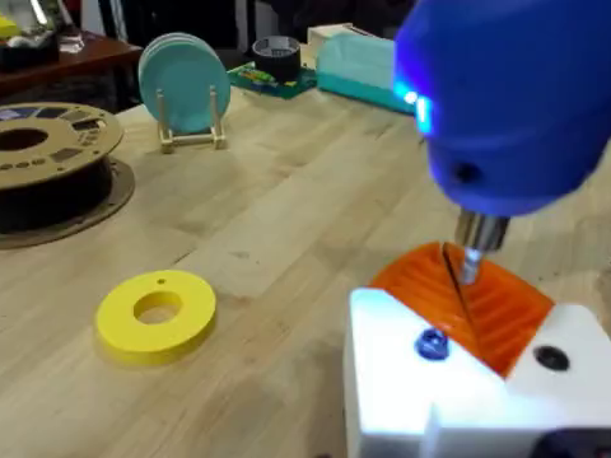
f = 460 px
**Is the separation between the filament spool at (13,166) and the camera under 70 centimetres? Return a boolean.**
true

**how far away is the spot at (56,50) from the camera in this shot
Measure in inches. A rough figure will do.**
48

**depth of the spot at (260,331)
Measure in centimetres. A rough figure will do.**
37

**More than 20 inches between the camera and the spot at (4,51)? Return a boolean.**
true

